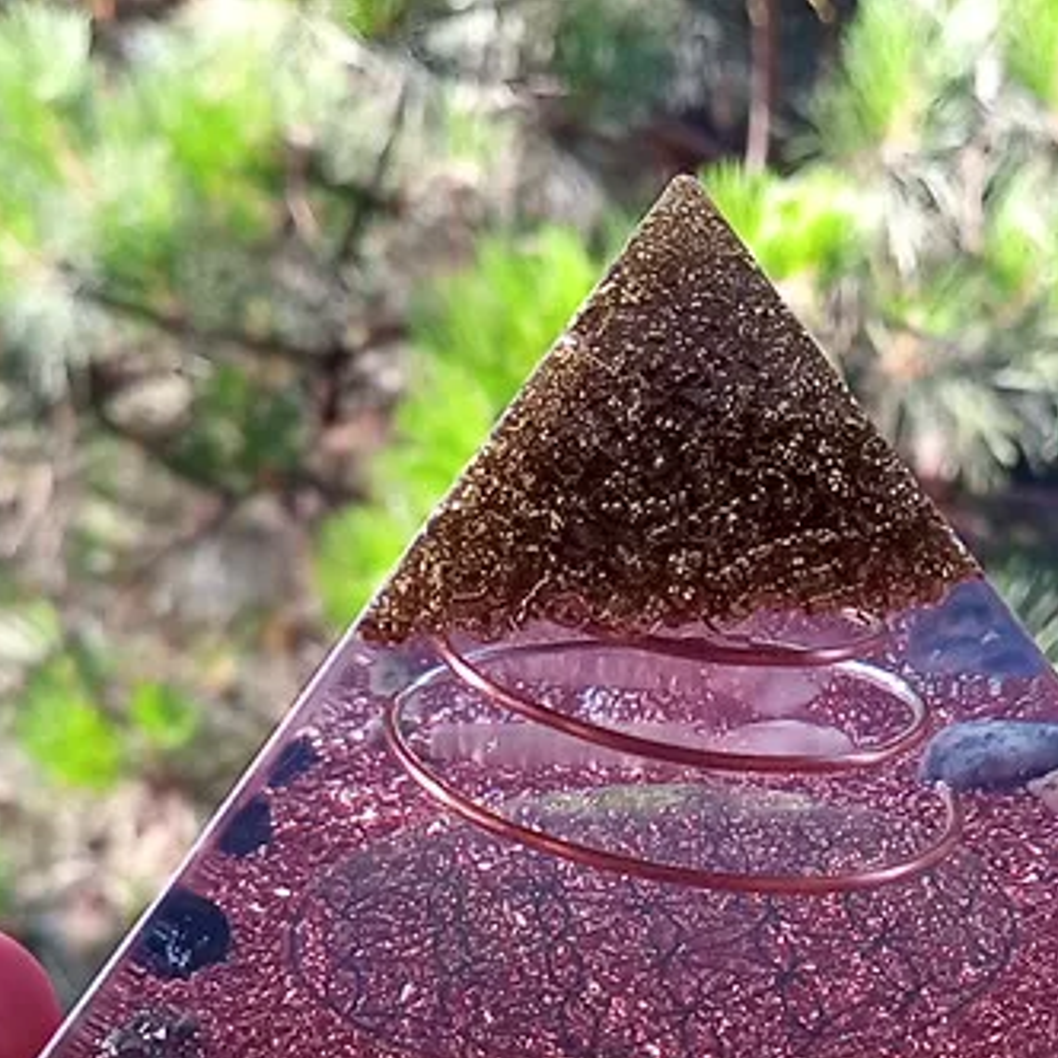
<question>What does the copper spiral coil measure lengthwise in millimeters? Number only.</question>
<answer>51</answer>
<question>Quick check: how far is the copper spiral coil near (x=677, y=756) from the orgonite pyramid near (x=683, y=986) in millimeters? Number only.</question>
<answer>24</answer>
